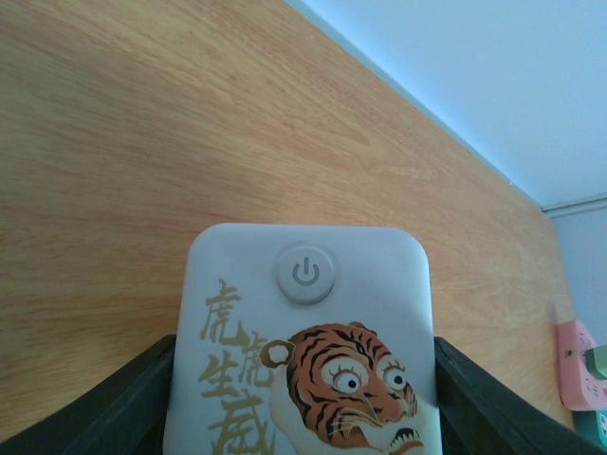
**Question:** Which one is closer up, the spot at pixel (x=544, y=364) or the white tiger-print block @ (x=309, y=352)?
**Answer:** The white tiger-print block @ (x=309, y=352) is closer to the camera.

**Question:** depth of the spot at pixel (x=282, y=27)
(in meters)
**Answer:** About 0.213 m from the camera.

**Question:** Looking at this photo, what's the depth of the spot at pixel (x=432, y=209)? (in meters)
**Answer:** 0.320 m or so.

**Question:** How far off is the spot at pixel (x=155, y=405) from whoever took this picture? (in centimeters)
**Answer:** It's roughly 7.6 cm from the lens.

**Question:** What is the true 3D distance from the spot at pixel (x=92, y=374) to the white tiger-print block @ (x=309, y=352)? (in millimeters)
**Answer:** 69 mm or so.

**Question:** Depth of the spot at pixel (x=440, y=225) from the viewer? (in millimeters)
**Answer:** Roughly 327 mm.

